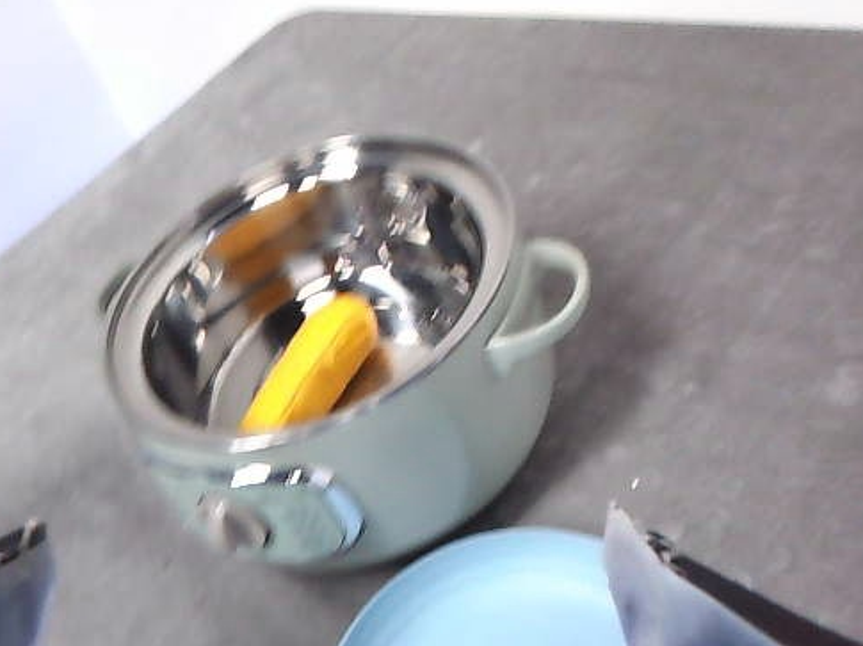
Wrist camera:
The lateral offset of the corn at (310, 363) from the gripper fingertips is 0.014 meters to the left.
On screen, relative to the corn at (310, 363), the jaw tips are lower.
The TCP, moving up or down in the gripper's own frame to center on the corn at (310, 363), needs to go 0.083 meters down.
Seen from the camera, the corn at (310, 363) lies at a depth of 0.466 meters.
